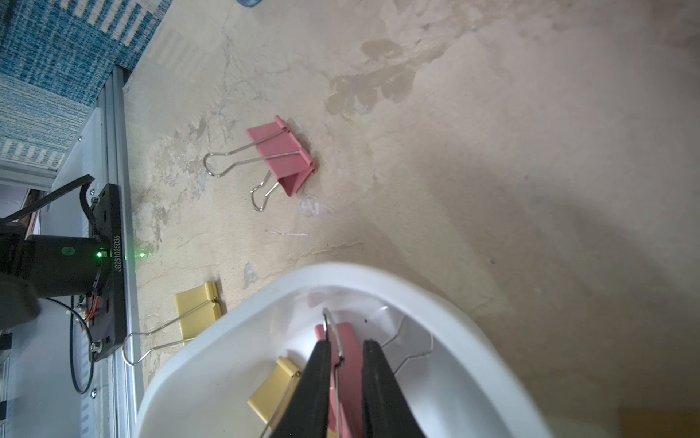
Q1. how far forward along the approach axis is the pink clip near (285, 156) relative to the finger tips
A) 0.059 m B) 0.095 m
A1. B

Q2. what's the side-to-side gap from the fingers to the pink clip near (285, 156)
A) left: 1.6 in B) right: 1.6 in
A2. A

